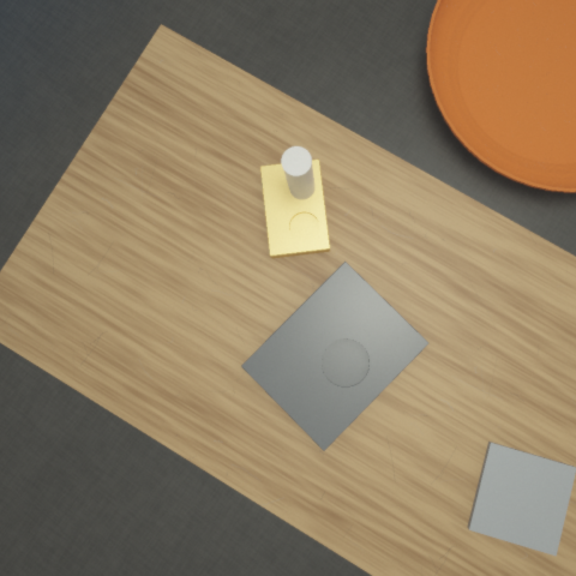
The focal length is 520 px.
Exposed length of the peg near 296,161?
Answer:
61 mm
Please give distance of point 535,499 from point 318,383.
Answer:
188 mm
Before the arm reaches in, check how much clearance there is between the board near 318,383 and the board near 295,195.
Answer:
15 mm
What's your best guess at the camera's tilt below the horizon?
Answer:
82 degrees
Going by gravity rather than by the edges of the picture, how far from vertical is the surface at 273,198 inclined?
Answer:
90 degrees
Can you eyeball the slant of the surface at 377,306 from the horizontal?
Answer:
0 degrees
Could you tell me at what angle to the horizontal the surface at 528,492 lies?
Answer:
0 degrees
